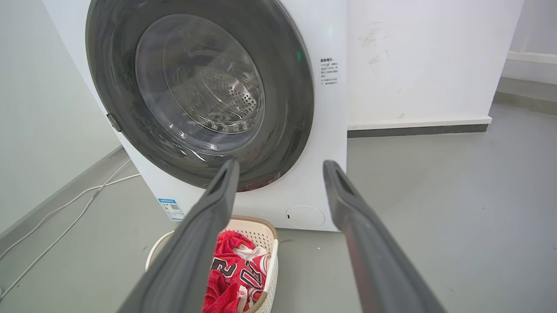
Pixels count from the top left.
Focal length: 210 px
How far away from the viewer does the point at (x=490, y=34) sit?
About 761mm.
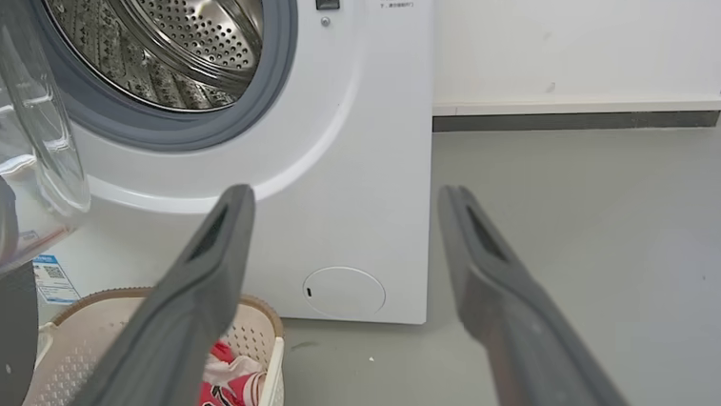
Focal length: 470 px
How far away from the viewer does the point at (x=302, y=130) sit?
About 514mm.
